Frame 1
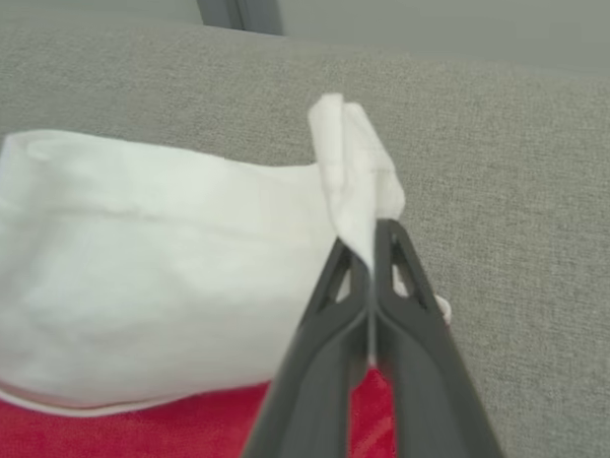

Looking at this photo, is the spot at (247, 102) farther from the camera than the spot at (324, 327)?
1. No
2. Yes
2
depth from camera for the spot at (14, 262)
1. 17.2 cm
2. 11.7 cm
2
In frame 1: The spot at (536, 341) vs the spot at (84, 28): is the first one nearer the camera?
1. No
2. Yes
2
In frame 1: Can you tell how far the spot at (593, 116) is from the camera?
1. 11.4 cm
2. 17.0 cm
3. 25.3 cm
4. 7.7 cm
3
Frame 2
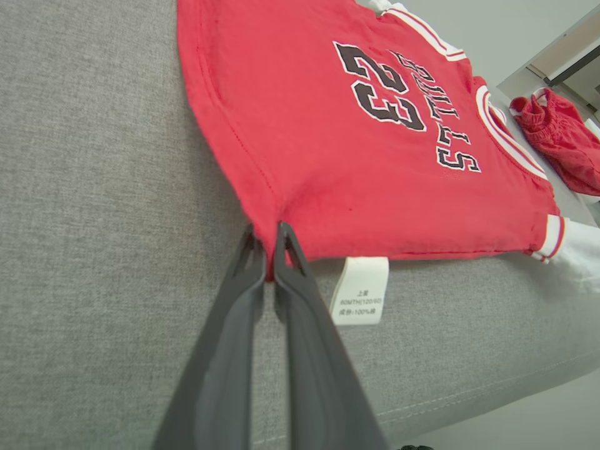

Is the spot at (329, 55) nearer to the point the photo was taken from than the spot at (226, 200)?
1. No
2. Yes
1
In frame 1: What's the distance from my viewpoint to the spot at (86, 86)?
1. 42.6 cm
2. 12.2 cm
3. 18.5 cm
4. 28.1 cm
4
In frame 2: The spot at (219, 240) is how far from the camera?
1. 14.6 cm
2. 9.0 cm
1
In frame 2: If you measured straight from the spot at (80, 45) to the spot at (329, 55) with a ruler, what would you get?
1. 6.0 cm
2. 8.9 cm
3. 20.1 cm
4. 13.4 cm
3
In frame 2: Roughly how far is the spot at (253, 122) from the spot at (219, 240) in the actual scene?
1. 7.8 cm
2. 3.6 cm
1
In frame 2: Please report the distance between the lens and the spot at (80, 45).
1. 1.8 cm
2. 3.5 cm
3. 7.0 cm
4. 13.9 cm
4
